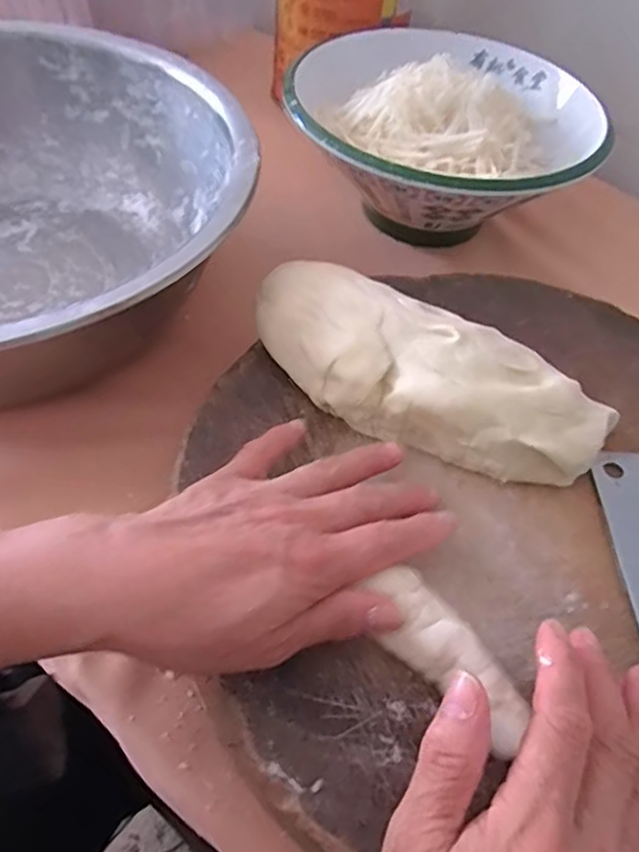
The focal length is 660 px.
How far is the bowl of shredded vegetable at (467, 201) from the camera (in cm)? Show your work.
Edge pixels: (284, 110), (607, 112)
Actual size: about 25.1 cm
Apparent size = sqrt((607 - 284)^2 + (112 - 110)^2) = 323 px
Depth = focal length * actual size / apparent size = 660 * 25.1 / 323 = 51.3 cm
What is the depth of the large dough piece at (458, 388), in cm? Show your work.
Edge pixels: (255, 307), (601, 449)
Actual size: about 20.0 cm
Apparent size = sqrt((601 - 255)^2 + (449 - 307)^2) = 374 px
Depth = focal length * actual size / apparent size = 660 * 20.0 / 374 = 35.3 cm
